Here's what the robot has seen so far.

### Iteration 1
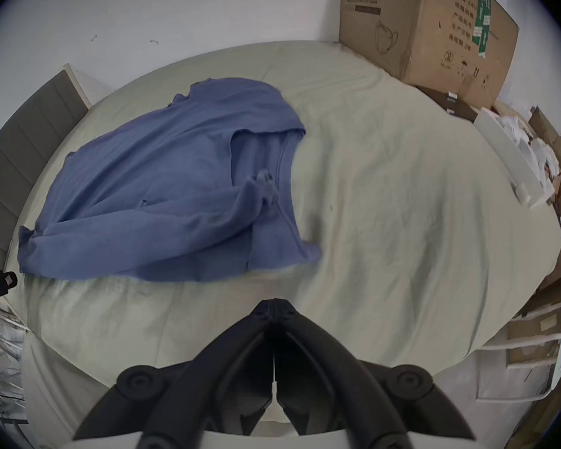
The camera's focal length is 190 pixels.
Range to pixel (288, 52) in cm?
49.9

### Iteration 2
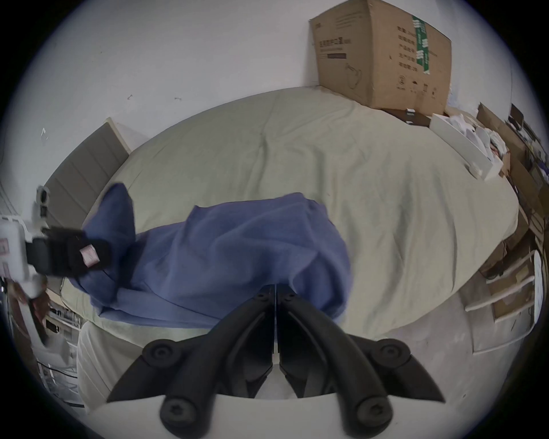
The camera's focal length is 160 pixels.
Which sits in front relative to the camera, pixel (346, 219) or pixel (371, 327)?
pixel (371, 327)
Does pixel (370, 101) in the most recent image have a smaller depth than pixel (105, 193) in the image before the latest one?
No.
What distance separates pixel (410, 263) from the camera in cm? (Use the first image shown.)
15.9
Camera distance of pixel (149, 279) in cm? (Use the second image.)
17.7
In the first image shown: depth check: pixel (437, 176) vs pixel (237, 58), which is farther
pixel (237, 58)
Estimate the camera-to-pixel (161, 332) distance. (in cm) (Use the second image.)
14.8
